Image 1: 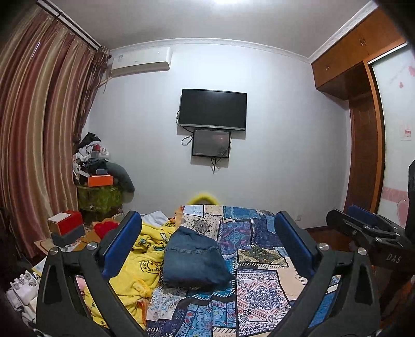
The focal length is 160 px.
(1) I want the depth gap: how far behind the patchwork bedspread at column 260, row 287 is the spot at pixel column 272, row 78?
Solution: The gap is 128 cm.
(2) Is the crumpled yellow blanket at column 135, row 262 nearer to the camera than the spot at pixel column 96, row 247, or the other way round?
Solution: Closer: the spot at pixel column 96, row 247
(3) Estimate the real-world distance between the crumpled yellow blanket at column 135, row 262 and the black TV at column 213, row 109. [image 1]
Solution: Close to 156 cm.
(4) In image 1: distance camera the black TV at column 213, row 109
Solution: Estimated at 164 cm.
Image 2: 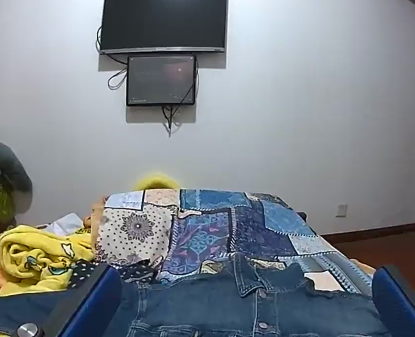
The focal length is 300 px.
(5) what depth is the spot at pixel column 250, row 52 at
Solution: Close to 173 cm.
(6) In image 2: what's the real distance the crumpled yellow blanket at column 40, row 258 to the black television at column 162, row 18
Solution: Just about 143 cm.
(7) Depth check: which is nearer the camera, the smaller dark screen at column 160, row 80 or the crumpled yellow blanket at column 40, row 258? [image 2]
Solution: The crumpled yellow blanket, I think.
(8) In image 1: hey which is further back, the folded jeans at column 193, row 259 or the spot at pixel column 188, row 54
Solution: The spot at pixel column 188, row 54 is the farther one.
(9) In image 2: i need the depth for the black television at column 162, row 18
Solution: It's about 157 cm away.
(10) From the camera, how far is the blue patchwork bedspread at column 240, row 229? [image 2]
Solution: It's 89 cm away.
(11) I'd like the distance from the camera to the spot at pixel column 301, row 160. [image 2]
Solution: Estimated at 189 cm.
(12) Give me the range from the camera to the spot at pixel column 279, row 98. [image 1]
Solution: 170 cm.
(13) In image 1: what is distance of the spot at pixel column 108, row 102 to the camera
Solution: 170 cm from the camera.
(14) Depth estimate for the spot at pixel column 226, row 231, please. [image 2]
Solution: Depth: 89 cm.
